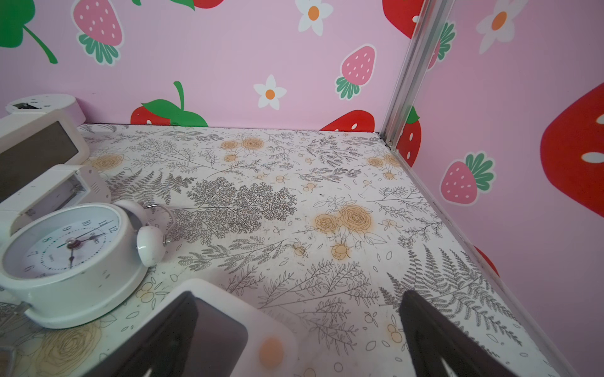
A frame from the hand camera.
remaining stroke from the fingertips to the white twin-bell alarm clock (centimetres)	5.2
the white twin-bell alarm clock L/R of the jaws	left
